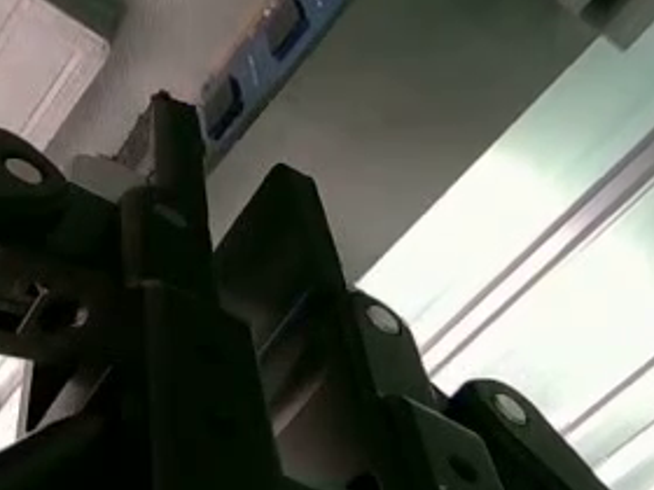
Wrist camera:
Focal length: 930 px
**For this image, determine the depth of point (505, 269). Use a full sentence.**
Point (505, 269) is at a depth of 210 millimeters.

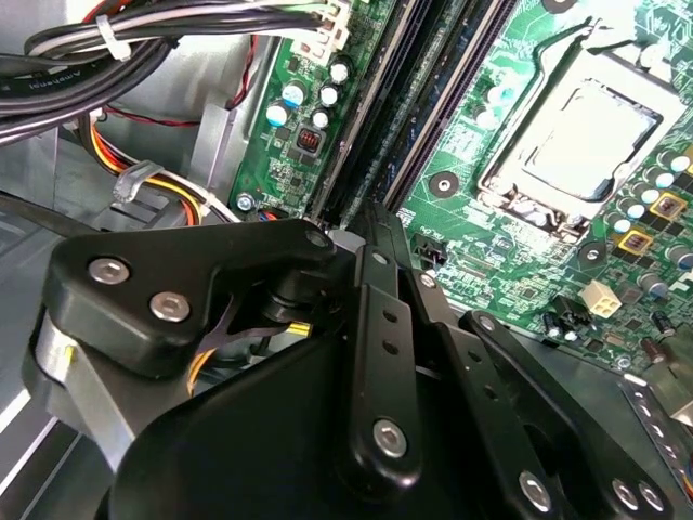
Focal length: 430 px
**For this image, determine the depth of point (199, 102). Use a full sentence.**
Point (199, 102) is at a depth of 185 millimeters.

